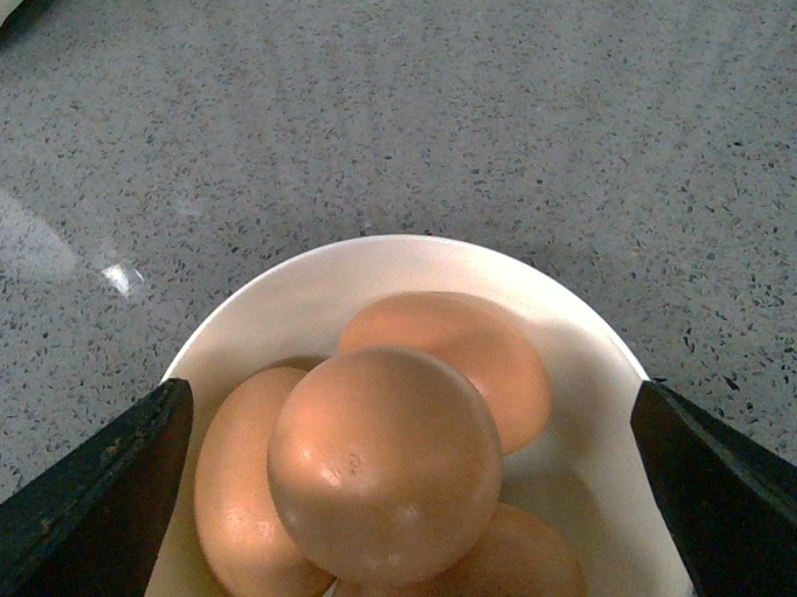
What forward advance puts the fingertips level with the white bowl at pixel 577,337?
about 2.6 cm
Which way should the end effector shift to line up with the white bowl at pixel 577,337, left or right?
right
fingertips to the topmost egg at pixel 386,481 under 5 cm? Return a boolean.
true
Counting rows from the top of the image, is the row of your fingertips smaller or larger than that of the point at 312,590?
smaller
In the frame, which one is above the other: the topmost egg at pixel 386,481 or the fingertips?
the fingertips
